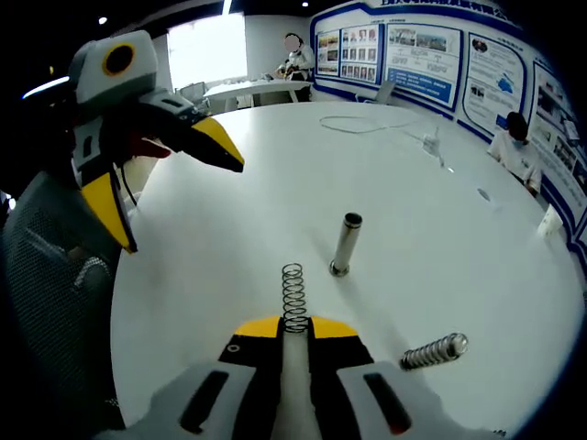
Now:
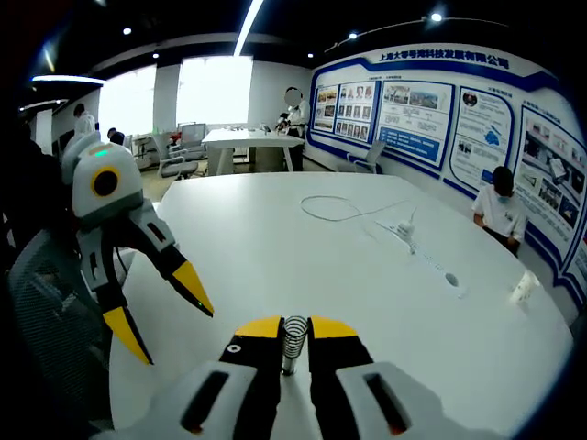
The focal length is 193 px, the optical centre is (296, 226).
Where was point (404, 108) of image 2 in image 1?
[411, 50]
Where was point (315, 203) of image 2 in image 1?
[333, 120]
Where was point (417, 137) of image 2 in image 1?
[428, 77]
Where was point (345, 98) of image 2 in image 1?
[348, 42]
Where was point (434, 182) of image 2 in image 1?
[448, 122]
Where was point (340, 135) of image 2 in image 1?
[347, 77]
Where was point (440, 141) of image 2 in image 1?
[452, 83]
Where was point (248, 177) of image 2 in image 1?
[258, 110]
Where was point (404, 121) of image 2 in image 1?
[412, 62]
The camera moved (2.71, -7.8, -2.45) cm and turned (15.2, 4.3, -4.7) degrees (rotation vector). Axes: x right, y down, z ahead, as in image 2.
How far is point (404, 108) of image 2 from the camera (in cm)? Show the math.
Same point in image 1: (411, 50)
Lens distortion: too large to triangulate
Depth ~ 189.3 cm
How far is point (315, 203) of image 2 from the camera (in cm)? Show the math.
Same point in image 1: (333, 120)
Lens distortion: too large to triangulate
Depth ~ 54.2 cm
